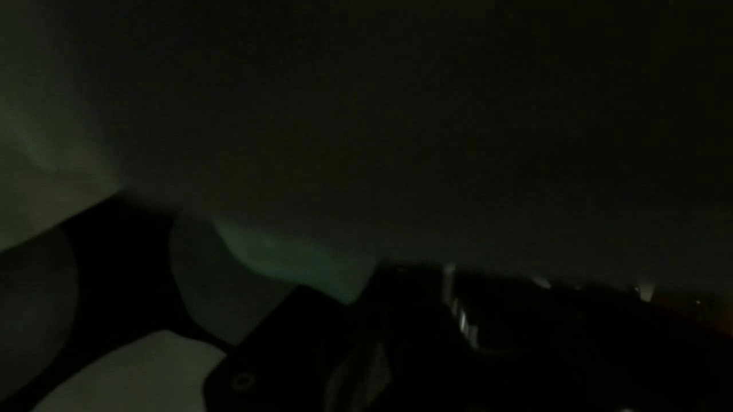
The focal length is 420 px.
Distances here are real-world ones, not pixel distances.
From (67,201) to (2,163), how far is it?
0.065 feet

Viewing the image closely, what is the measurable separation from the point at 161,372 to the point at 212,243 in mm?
54

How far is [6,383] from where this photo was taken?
13.3 cm

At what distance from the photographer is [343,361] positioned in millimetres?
104

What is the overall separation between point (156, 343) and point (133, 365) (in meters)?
0.01

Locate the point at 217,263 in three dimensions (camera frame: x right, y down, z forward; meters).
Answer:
(-0.064, 0.024, 0.177)

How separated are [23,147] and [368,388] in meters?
0.13

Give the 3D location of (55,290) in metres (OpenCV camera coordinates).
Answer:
(-0.103, 0.027, 0.139)

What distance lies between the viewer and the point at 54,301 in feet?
0.46

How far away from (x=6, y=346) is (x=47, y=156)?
2.40 inches

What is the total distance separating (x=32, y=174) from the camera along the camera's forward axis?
0.427ft

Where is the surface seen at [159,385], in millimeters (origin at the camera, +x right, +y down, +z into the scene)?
(-83, 71, 167)

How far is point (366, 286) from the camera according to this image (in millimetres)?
117

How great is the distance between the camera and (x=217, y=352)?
180mm

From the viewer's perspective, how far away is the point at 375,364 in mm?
120

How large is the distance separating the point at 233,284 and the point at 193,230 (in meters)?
0.03

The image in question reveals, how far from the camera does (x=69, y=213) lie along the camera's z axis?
0.14m

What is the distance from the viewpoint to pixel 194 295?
172 millimetres
